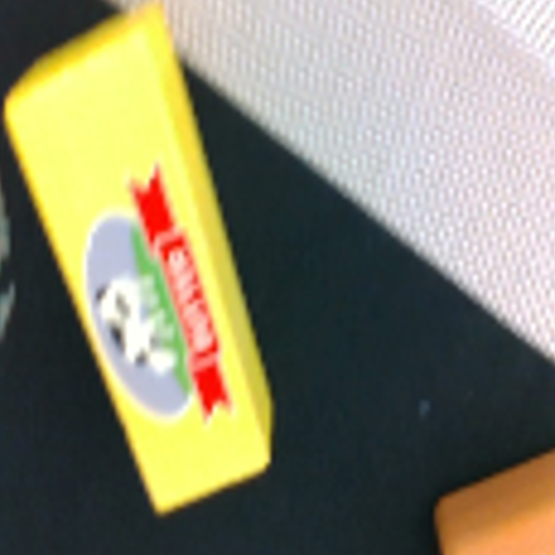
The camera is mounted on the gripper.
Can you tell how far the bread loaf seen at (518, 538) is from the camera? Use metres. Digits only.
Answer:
0.169
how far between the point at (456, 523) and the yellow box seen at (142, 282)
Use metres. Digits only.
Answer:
0.106
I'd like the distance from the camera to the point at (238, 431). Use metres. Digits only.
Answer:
0.158
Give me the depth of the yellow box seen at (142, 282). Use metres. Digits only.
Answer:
0.145
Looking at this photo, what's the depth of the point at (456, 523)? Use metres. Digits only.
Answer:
0.176
